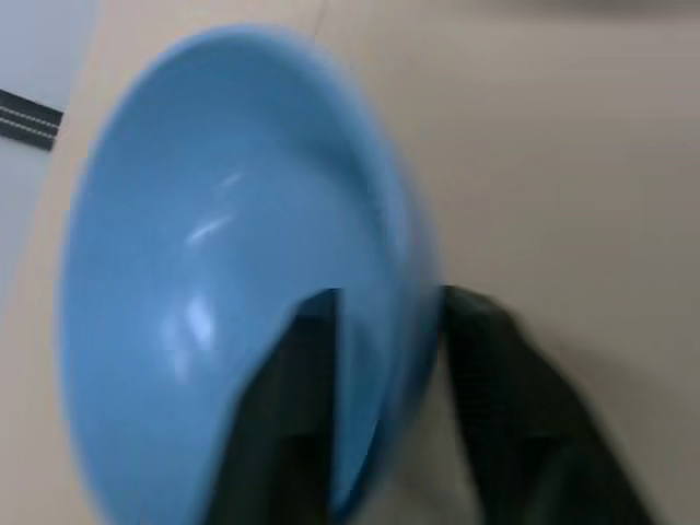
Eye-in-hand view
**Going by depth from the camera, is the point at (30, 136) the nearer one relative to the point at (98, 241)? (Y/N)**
N

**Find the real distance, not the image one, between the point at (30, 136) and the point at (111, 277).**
58.9 centimetres

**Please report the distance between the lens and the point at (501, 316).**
7.8 centimetres

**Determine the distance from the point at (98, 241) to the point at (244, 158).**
6.9 centimetres

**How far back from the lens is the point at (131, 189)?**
15.9 centimetres

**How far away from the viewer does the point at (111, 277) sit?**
16.8 centimetres

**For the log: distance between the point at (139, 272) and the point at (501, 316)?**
14.4 centimetres

